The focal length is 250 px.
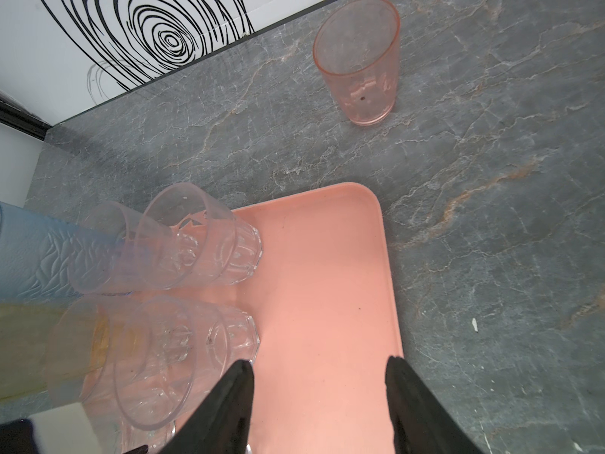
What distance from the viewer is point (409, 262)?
220mm

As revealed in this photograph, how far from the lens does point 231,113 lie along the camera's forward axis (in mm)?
367

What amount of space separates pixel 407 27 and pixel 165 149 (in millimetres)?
369

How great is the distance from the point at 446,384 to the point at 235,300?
0.691 feet

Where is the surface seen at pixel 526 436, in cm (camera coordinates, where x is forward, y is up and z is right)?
(16.3, -13.2, 15.2)

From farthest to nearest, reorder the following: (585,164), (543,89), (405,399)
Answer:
(543,89) > (585,164) > (405,399)

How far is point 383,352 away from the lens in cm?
20.8

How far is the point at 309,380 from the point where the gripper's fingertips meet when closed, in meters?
0.16

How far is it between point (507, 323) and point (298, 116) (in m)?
0.28

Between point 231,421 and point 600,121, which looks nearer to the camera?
point 231,421

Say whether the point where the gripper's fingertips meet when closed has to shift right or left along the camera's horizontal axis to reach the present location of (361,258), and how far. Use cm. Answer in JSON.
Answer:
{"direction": "right", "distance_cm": 5.1}

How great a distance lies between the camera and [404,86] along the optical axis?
0.867ft

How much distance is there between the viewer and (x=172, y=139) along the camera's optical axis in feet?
1.34

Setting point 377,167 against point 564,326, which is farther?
point 377,167

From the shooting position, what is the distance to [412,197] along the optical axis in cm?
23.3

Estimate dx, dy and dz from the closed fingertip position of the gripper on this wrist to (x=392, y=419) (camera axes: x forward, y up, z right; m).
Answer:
(-0.006, -0.014, 0.027)

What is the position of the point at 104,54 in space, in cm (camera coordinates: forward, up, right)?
(48.2, 29.4, -35.6)

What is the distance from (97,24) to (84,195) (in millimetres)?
267

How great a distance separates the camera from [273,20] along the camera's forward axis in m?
0.41

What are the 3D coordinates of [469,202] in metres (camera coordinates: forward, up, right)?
(0.211, 0.020, 0.145)

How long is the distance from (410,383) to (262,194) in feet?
0.85

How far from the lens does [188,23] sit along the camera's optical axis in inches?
16.73

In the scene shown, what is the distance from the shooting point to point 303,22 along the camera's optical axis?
1.160ft

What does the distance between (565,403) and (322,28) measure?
324 mm

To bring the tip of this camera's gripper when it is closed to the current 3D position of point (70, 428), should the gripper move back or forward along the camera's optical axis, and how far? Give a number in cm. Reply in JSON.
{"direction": "forward", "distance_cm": 2.6}

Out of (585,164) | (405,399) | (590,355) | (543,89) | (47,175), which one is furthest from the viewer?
(47,175)

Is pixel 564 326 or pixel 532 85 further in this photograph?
pixel 532 85
